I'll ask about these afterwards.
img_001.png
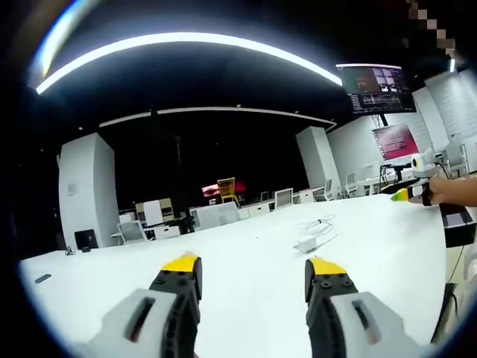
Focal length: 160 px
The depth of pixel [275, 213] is one hundred seventeen centimetres.
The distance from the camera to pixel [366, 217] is forty-four centimetres.
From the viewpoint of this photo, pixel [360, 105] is sixty-eight centimetres away.
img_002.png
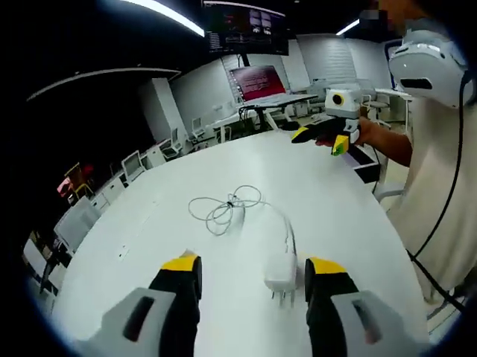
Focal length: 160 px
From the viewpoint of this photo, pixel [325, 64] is two hundred ninety-seven centimetres away.
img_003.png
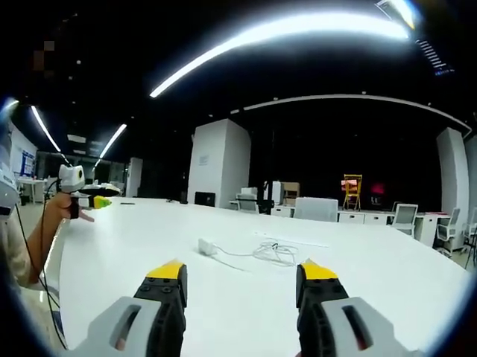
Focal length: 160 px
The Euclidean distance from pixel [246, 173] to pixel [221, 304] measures three hundred seventy centimetres.
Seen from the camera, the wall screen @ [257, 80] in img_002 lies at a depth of seventy-seven centimetres.
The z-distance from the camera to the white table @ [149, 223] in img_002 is thirty-nine centimetres.
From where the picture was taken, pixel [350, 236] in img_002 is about nineteen centimetres away.
